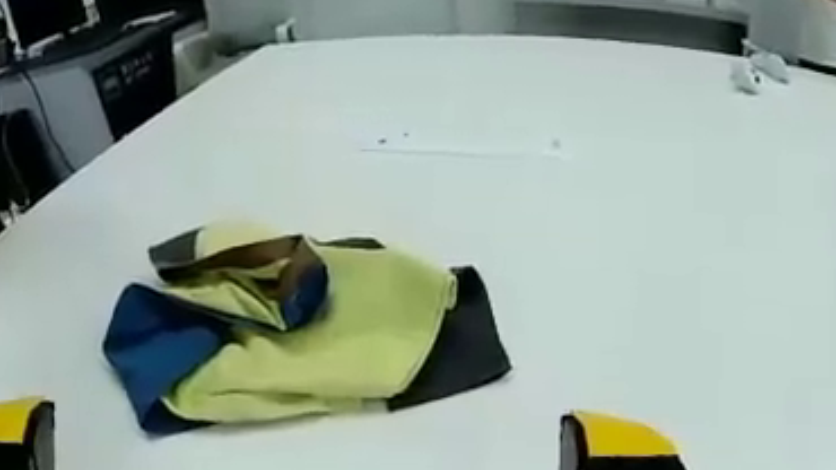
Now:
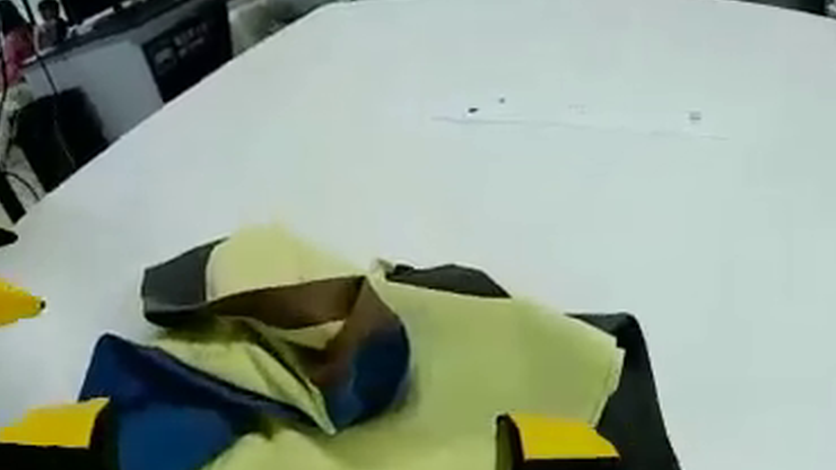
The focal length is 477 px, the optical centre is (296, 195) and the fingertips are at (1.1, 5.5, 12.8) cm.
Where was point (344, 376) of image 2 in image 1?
[290, 293]
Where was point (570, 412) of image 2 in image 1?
[425, 313]
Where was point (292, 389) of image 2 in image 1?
[257, 307]
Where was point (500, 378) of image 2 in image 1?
[384, 297]
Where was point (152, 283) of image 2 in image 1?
[157, 255]
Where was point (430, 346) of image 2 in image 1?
[340, 279]
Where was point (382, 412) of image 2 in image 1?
[313, 318]
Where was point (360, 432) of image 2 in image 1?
[300, 333]
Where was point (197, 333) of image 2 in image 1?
[192, 282]
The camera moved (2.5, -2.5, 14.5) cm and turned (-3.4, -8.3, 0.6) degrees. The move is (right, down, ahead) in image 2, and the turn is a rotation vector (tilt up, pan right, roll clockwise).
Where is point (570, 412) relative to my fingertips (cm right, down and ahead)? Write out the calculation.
Same point in image 1: (425, 313)
Lens distortion: too large to triangulate
Depth ≈ 15.0 cm
Right of the camera ≈ 10.7 cm
Down from the camera ≈ 8.5 cm
From the fingertips = (right, down, depth) − fingertips = (10.7, 8.5, 15.0) − (1.1, 5.5, 12.8) = (9.6, 3.0, 2.2) cm
Between the fingers? no
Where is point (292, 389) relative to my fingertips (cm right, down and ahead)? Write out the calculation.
Same point in image 1: (257, 307)
Lens distortion: small
Without the rotation = (257, 307) rotated by (3.4, 8.3, -0.6) degrees = (327, 277)
Disparity in y = 277 − 389 = -112 px
Pixels from centre = 277 − 195 = 82 px
Depth = (focal length × move down − pixels from centre × move ahead) / disparity = (477 × (-2.5) − 82 × 14.5) / (-112) = (-1192.5 − 1189) / (-112) = -2381.5 / (-112) = 21.3 cm
Right of the camera ≈ -0.2 cm
Down from the camera ≈ 9.1 cm
From the fingertips = (right, down, depth) − fingertips = (-0.2, 9.1, 21.3) − (1.1, 5.5, 12.8) = (-1.3, 3.6, 8.5) cm
Between the fingers? no
